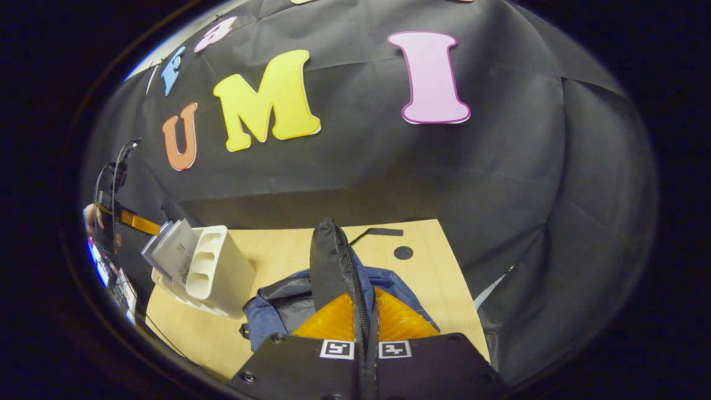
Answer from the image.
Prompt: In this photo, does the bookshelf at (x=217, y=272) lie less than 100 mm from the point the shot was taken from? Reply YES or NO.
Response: NO

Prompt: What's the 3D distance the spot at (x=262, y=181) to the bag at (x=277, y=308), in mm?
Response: 452 mm

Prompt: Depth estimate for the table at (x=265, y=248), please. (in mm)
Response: 649 mm

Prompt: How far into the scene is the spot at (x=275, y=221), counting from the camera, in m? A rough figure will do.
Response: 0.72 m

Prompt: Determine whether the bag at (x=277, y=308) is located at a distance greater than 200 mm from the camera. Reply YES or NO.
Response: YES

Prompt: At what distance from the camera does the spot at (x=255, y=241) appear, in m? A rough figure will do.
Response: 0.70 m

